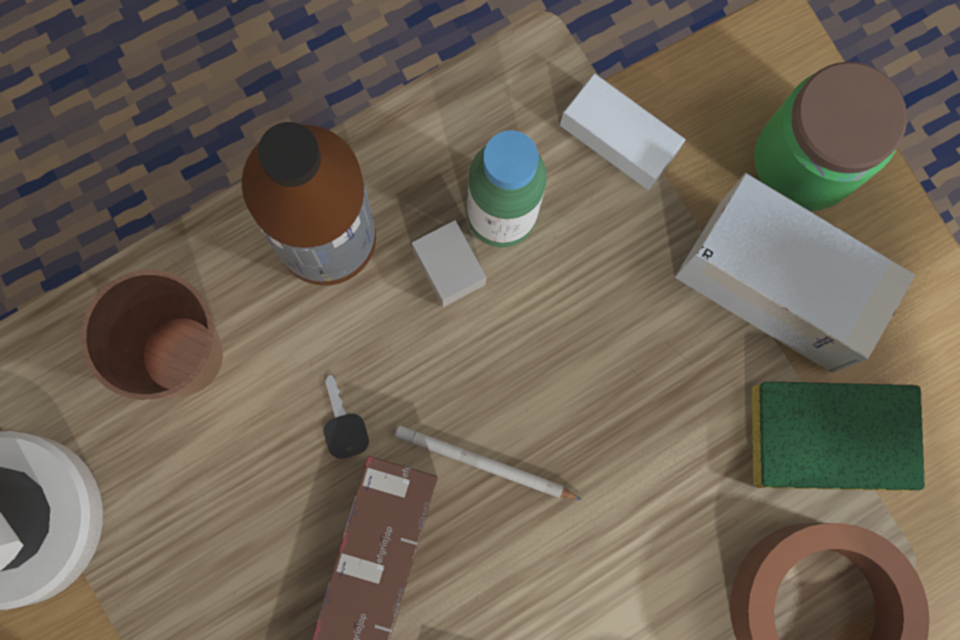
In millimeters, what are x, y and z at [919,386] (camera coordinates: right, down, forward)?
(272, 41, 750)

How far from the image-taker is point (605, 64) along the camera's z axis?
1639 mm

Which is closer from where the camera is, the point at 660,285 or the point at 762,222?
the point at 762,222

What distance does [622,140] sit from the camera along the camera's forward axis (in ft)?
2.519

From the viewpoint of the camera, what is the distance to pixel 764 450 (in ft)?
2.427

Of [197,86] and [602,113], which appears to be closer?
[602,113]

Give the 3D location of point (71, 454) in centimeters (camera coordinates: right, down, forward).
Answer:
(-25.0, 8.2, 74.0)

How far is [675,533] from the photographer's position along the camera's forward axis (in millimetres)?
756

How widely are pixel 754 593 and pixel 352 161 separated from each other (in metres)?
0.339

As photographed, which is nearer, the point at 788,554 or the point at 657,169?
the point at 788,554

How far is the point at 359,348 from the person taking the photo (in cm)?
77.1

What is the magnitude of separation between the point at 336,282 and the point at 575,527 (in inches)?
8.50

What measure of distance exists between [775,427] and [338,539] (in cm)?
27.8

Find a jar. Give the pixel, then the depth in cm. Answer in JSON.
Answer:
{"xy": [831, 135], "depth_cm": 70.3}

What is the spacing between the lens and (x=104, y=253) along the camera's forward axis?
5.186 feet

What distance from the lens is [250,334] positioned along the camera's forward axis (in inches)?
30.33

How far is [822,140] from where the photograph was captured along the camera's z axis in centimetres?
70.2

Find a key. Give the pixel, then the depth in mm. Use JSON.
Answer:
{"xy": [343, 427], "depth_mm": 758}

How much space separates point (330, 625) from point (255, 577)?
68 millimetres
